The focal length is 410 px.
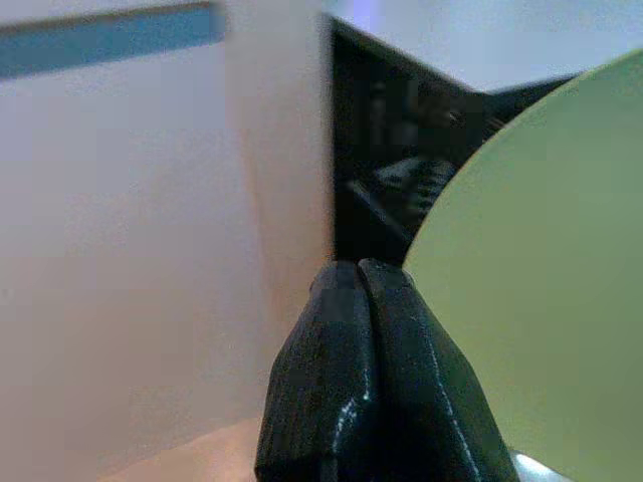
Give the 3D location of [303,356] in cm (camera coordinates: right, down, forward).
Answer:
(-0.4, 1.9, 6.7)

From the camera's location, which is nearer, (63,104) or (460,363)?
(460,363)

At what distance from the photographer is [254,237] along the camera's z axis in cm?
53.4

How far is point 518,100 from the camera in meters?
0.334

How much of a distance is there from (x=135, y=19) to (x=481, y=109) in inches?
11.83

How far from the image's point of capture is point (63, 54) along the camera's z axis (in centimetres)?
32.7

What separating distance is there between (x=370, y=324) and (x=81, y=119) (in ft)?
1.282

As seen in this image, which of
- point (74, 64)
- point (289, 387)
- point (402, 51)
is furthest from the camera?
point (402, 51)

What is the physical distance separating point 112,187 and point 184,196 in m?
0.073

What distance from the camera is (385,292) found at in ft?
0.249

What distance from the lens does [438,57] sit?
390mm

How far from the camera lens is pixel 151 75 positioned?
0.362 metres

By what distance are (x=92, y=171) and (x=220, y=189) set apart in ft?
0.423

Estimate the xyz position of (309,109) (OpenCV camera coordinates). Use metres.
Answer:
(-0.017, -0.140, 0.437)

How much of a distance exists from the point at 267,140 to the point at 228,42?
10.8 centimetres

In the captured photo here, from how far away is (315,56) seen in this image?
0.401 metres

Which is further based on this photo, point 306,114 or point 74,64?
point 306,114

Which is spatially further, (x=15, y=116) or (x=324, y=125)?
(x=324, y=125)

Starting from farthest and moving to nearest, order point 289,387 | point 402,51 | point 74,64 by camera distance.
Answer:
point 402,51
point 74,64
point 289,387

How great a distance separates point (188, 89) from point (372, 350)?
0.381 metres

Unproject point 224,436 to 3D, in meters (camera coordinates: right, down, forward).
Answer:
(-0.209, 0.405, 0.838)

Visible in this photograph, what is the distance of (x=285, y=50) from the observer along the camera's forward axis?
0.388 metres

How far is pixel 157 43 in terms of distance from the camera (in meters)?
0.347
